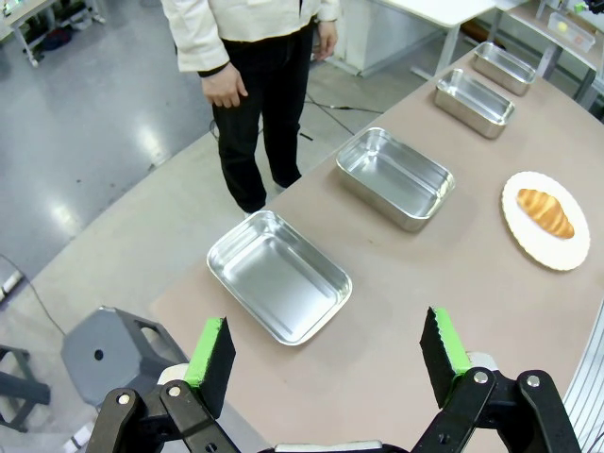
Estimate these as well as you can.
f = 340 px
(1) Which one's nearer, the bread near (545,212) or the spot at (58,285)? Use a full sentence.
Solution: Checking the bread near (545,212) against the spot at (58,285), the one with less depth is the bread near (545,212).
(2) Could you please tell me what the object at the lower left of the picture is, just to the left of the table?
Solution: A grey stool.
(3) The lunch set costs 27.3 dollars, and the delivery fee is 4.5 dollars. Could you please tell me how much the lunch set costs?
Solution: The lunch set costs 27.3 dollars.
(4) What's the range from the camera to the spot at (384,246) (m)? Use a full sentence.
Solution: The camera depth at the spot at (384,246) is 0.53 m.
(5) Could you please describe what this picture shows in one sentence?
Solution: A two-fingered gripper is held over a beige table with four metal trays and a croissant on a white plate, while a person in dark trousers stands beside the table.
